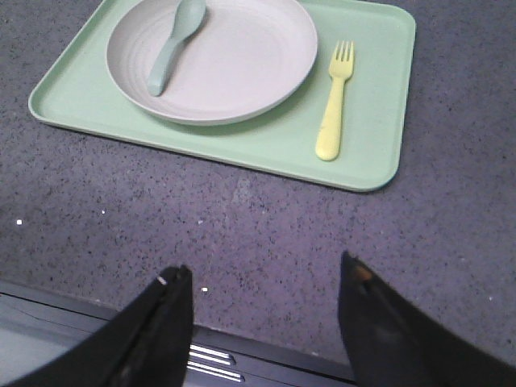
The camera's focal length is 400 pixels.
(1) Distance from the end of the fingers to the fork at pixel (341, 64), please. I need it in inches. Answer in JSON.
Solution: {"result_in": 14.4}
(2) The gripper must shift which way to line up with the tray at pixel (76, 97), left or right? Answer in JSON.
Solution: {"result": "left"}
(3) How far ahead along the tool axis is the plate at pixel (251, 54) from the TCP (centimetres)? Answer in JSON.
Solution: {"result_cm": 37.7}
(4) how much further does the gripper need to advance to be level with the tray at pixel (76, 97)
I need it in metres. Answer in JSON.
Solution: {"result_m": 0.329}
